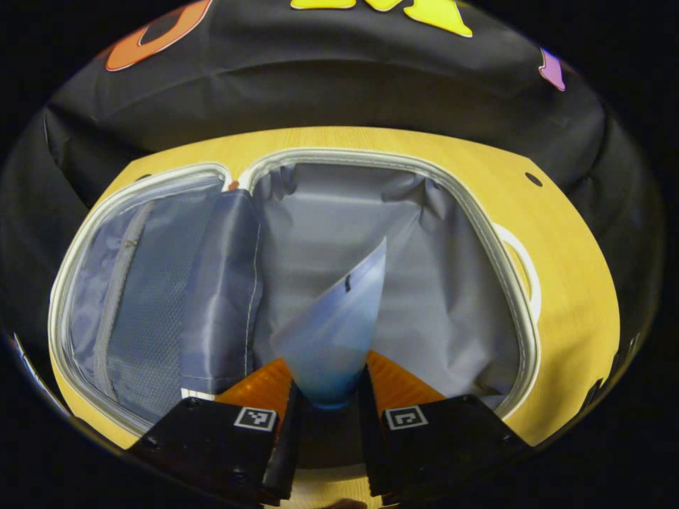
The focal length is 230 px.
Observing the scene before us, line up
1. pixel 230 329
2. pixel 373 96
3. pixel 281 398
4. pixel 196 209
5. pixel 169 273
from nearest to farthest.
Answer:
1. pixel 281 398
2. pixel 230 329
3. pixel 169 273
4. pixel 196 209
5. pixel 373 96

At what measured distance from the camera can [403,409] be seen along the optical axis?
63mm

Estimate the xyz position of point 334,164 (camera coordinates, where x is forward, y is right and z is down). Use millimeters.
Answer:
(199, -5, -98)

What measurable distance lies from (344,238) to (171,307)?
0.164m

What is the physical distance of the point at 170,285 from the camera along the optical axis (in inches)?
5.40

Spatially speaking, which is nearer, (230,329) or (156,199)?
(230,329)

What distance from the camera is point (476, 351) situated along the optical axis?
5.27 inches

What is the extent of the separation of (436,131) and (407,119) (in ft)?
0.253

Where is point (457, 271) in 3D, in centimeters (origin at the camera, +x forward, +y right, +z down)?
(17.1, 10.0, 1.6)

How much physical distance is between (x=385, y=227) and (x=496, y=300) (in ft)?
0.418

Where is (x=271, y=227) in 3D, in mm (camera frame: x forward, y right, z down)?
(204, -65, -29)

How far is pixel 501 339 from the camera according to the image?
118 mm

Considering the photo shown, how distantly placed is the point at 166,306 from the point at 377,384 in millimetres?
156

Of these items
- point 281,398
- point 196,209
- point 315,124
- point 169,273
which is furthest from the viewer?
point 315,124

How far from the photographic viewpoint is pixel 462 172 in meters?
0.306

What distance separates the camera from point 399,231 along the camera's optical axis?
0.214 meters

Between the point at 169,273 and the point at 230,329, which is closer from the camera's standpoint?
the point at 230,329

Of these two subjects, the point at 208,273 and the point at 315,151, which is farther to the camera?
the point at 315,151

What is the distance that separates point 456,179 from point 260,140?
0.331 meters

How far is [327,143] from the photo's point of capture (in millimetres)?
328

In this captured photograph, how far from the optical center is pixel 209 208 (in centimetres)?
18.1

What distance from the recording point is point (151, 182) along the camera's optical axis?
0.171 meters

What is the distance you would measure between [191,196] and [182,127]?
0.297m
